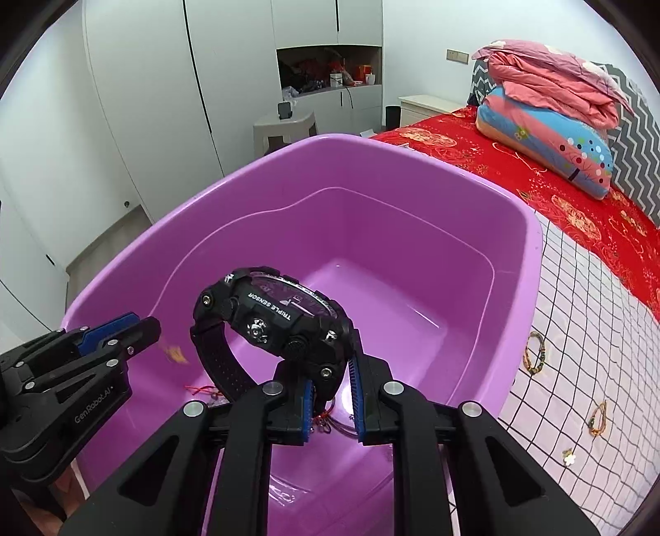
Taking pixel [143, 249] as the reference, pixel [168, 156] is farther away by 34 in.
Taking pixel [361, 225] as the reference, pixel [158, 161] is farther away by 28 in.
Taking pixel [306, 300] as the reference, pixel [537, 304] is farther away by 9 in.
